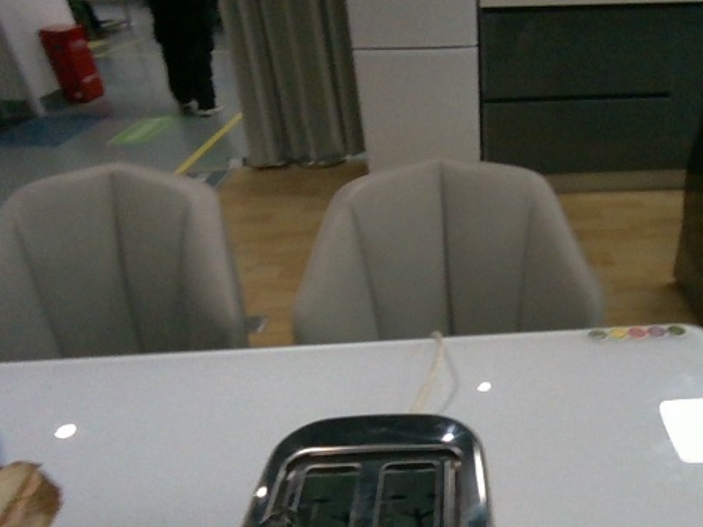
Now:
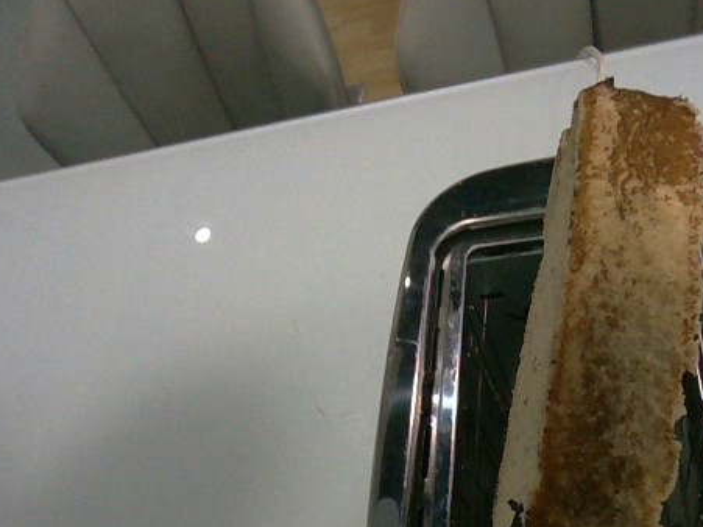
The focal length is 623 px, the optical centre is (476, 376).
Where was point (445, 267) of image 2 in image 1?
[289, 478]
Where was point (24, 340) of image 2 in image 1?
out of view
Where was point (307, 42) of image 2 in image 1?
[221, 296]
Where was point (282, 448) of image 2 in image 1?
out of view
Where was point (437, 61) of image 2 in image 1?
[323, 324]
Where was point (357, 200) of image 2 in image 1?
[239, 422]
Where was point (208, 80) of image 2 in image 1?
[128, 309]
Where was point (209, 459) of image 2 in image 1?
out of view
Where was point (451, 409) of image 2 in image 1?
out of view
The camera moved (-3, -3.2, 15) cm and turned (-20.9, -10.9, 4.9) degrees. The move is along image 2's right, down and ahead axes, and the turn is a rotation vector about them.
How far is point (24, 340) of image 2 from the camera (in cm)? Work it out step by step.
Match in image 1: out of view, so can't triangulate
Depth ~ 59.2 cm
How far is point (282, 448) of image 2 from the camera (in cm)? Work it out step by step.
Match in image 1: out of view, so can't triangulate
Depth ~ 46.4 cm
